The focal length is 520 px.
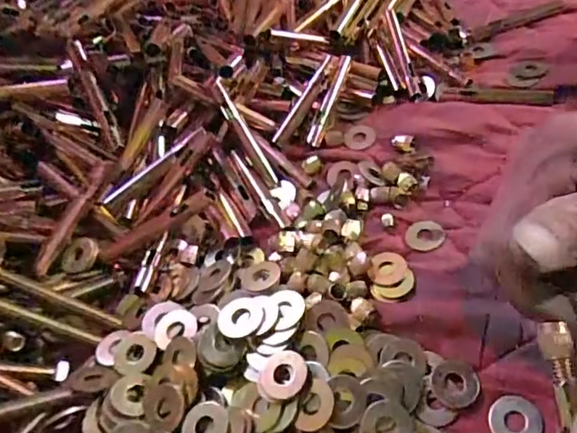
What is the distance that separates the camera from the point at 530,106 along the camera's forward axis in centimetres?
35.3

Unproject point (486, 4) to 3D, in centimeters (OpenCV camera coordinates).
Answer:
(17.8, -19.1, 43.5)

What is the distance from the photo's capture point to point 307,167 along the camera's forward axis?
0.372m

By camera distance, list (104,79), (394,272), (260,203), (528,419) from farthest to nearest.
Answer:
1. (104,79)
2. (260,203)
3. (394,272)
4. (528,419)

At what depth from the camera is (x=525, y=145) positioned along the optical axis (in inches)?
12.90

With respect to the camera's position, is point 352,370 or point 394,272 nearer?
point 352,370

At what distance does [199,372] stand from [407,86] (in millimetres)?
251

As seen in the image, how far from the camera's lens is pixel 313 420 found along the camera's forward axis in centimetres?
26.2

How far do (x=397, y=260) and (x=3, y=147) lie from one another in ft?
0.932

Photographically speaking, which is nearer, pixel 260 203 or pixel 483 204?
pixel 483 204

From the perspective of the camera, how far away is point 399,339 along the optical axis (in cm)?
28.4

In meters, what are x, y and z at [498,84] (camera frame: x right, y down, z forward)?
(0.163, -0.103, 0.378)

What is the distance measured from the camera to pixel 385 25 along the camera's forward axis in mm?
410

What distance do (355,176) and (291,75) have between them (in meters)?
0.119

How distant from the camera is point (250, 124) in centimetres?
39.5

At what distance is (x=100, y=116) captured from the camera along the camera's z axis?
1.276 feet

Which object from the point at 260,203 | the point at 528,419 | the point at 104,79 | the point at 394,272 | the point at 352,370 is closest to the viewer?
the point at 528,419

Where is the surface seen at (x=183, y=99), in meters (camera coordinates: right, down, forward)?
(-0.075, -0.086, 0.390)

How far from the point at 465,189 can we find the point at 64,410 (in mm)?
264

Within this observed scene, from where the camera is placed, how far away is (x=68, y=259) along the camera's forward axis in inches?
14.44

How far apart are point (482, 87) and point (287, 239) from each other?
0.638 ft

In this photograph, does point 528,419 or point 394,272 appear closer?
point 528,419

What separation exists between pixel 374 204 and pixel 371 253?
0.037 m
